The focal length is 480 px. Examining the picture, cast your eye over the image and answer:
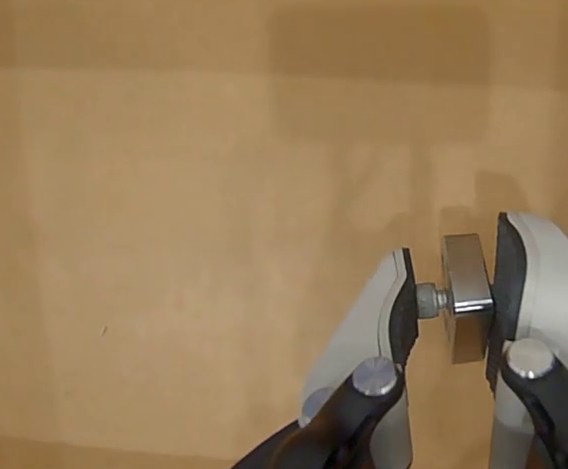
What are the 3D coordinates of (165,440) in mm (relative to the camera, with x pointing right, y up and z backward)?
(-44, -80, -202)

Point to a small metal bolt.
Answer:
(464,307)

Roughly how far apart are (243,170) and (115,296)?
69 mm

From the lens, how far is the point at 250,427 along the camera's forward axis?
0.189m

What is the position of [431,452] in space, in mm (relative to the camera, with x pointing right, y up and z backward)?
(54, -81, -167)

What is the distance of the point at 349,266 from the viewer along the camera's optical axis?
0.540ft

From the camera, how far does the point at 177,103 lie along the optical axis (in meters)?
0.175

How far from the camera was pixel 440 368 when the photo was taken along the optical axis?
0.160 m

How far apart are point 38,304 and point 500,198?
0.175 m

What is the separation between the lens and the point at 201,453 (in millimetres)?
199

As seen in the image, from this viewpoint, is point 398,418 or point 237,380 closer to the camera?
point 398,418

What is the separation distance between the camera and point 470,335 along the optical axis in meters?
0.116

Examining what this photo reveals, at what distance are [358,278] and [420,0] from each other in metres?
0.091

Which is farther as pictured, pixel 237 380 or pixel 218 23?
pixel 237 380

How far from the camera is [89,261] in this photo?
0.646 ft

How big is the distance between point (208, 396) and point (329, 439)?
12.2 cm

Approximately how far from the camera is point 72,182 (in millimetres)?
193

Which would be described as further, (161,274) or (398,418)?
(161,274)
